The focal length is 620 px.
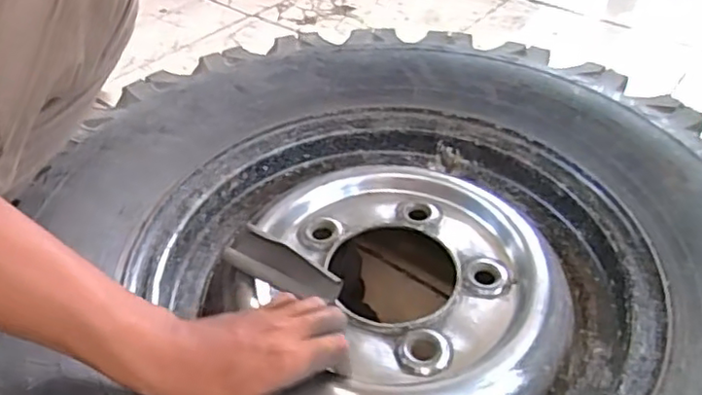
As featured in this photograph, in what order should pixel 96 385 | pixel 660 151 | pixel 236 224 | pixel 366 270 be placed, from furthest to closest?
pixel 366 270 → pixel 236 224 → pixel 660 151 → pixel 96 385

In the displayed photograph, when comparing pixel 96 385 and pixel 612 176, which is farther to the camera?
pixel 612 176

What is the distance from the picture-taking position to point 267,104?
67.8 cm

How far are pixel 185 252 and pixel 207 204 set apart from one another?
0.175ft

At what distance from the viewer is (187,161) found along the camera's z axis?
2.046ft

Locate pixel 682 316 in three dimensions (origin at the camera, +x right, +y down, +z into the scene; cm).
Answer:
(24.5, 8.8, 45.8)

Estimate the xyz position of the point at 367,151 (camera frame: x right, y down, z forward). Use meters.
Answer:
(0.018, -0.052, 0.696)

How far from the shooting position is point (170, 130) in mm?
639

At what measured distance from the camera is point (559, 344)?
1.584ft

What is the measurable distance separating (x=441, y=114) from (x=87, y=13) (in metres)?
0.37

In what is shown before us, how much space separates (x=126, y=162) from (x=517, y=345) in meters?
0.39

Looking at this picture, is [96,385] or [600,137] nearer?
[96,385]

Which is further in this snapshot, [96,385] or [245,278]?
[245,278]

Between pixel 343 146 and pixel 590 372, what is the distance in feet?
1.13

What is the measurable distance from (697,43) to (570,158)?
2.181ft

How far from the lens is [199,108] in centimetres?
65.7

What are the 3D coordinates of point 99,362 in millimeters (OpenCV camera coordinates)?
(-156, 102, 394)

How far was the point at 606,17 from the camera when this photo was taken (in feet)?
3.85

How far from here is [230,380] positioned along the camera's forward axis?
0.41 m

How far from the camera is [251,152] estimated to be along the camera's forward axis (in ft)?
2.16

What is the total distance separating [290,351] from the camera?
0.43 m

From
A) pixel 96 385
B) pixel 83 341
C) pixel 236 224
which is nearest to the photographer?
pixel 83 341

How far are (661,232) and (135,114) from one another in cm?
51.7
